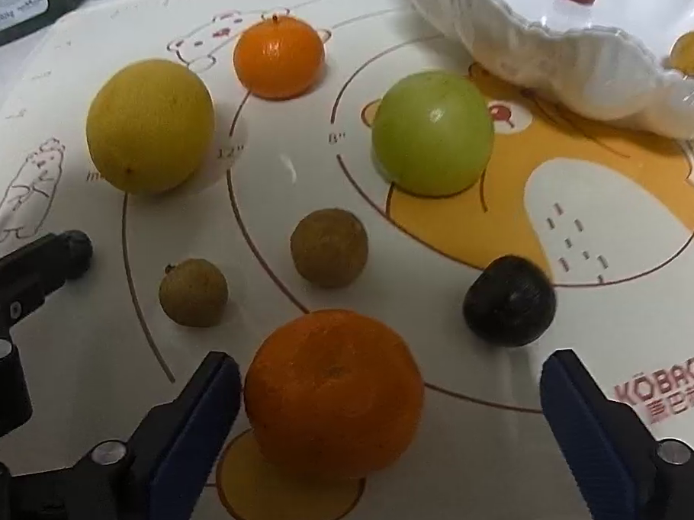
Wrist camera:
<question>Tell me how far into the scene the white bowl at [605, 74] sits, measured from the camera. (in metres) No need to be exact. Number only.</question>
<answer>0.17</answer>
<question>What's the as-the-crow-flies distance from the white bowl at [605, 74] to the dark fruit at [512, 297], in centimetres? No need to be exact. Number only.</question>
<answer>10</answer>
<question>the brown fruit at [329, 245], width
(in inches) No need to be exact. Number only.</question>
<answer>1</answer>
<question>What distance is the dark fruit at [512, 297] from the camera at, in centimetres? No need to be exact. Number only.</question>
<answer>13</answer>
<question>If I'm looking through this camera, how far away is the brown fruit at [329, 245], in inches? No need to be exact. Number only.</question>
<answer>6</answer>
